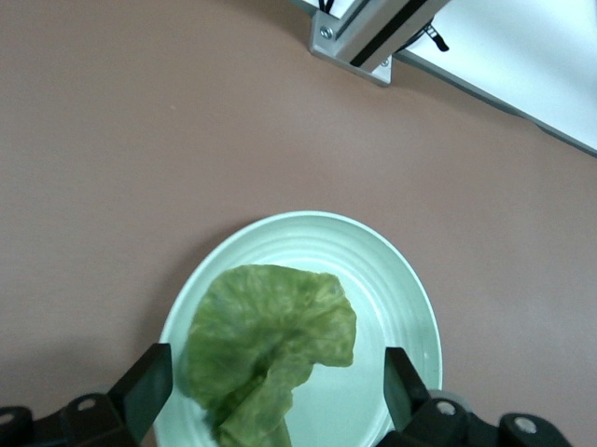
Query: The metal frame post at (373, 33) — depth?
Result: 26.8 cm
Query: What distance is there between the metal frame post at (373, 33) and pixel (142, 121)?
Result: 17.8 cm
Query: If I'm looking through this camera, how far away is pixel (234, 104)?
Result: 25.7 cm
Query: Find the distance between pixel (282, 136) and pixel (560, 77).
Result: 42.7 cm
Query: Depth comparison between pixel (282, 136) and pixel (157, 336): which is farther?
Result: pixel (282, 136)
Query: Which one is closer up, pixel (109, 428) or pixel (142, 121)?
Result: pixel (109, 428)
